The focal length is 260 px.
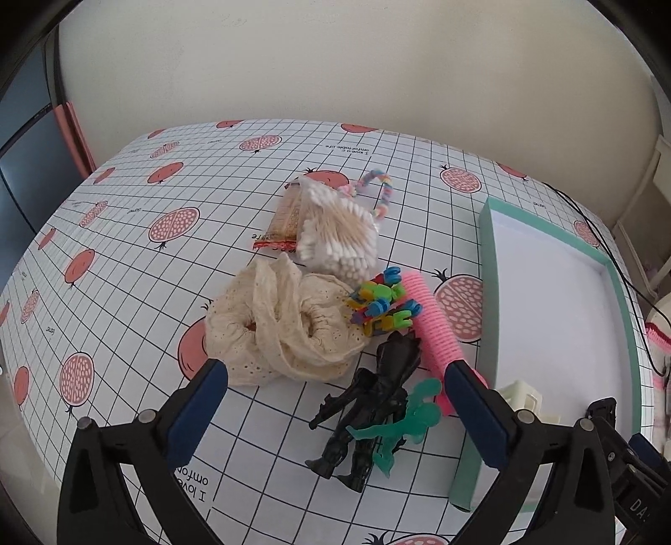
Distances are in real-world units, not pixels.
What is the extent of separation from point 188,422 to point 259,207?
0.248 m

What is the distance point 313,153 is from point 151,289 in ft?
0.940

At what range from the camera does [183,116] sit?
53.2 cm

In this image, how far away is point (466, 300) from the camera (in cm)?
20.2

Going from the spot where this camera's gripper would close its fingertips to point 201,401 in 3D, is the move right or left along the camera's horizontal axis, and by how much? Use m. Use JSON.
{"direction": "left", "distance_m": 0.047}

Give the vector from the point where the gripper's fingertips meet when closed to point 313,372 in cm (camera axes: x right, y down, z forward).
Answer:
(-1.2, 1.3, 1.2)

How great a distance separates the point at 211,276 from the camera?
0.712ft

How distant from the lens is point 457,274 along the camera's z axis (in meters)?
0.218

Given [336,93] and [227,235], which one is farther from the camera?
[336,93]

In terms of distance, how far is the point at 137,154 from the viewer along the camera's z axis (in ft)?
1.431

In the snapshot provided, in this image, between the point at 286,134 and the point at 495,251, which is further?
the point at 286,134

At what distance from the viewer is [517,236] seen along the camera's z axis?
243 mm

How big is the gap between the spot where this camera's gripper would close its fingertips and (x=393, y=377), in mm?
41

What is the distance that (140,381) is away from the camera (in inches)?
6.20

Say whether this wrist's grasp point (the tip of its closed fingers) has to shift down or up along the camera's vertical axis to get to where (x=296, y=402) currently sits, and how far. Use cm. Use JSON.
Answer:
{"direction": "down", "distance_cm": 4.1}

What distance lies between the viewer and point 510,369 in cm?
16.2

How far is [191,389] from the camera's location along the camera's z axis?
0.251 feet

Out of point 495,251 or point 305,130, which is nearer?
point 495,251

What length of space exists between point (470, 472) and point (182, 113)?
0.914 m

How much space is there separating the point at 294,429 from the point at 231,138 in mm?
483

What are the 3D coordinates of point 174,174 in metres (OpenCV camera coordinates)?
(-0.267, -0.190, 0.339)

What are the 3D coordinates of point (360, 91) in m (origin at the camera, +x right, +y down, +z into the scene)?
(0.052, -0.389, 0.399)

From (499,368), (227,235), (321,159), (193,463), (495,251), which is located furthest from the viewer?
(321,159)

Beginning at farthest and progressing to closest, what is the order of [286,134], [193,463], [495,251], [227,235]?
[286,134] → [227,235] → [495,251] → [193,463]

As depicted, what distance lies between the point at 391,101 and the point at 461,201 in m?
0.283

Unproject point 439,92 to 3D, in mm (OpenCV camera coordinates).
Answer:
(197, -365, 348)

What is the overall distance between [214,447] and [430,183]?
363 millimetres
